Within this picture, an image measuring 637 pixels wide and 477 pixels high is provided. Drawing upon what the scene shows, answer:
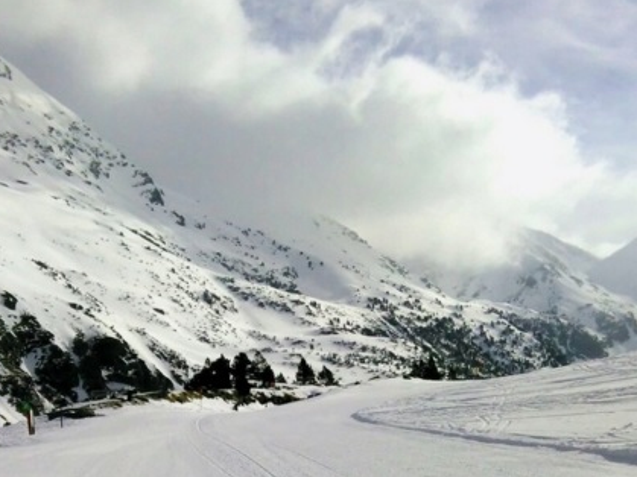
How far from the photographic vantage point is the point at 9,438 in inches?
1170

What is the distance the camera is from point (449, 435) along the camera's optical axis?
1499 centimetres

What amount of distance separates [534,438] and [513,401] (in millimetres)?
9036

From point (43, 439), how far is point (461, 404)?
59.8 feet

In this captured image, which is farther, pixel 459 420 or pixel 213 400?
pixel 213 400

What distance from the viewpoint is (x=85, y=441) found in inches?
938

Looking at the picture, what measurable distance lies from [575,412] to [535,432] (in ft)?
10.8

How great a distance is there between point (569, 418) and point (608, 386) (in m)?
5.00

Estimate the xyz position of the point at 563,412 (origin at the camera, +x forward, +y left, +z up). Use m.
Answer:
(16.54, -6.15, -4.41)

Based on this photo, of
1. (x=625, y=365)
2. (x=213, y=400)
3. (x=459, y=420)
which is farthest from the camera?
(x=213, y=400)

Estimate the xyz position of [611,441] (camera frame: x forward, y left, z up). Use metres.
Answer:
(10.88, -4.83, -3.37)

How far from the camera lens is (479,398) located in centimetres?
2395

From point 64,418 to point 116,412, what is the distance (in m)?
4.37

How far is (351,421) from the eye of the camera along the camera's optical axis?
23.1 meters

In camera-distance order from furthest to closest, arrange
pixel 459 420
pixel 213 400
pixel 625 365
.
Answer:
pixel 213 400 > pixel 625 365 > pixel 459 420

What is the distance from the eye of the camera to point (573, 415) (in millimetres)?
15487

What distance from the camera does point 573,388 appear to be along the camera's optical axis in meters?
21.1

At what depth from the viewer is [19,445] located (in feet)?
80.0

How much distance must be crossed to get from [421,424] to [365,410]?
10234 millimetres

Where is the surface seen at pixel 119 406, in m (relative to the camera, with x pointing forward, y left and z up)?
(51.01, 16.35, -13.80)

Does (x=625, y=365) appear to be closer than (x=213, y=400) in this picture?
Yes

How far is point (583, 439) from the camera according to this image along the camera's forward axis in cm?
1148
